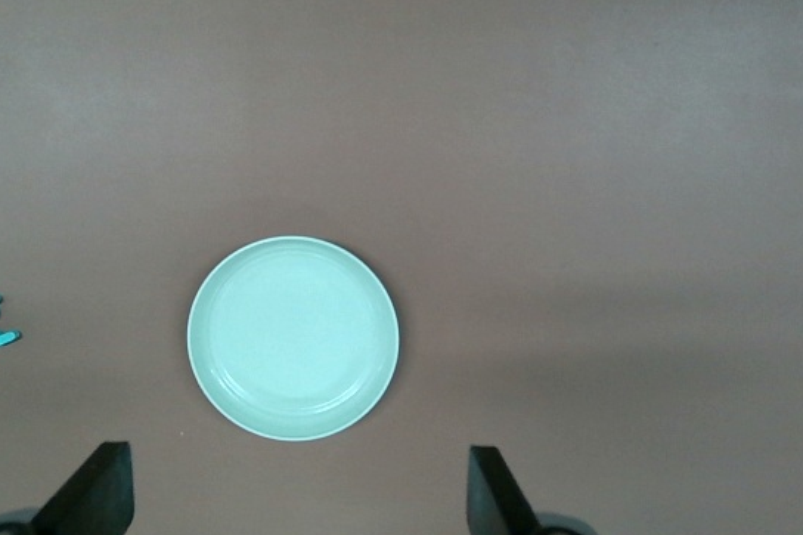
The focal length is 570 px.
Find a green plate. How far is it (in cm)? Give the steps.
Location: (293, 339)
Edges: (186, 339), (399, 339)
Size in the image = 399 - 186 = 213 px
Actual size ≈ 20.0 cm
Distance = focal length × actual size / size in the image = 570 × 20.0 / 213 = 53.5 cm
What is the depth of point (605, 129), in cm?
52.7
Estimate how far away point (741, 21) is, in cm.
51.2
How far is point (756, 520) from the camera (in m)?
0.575
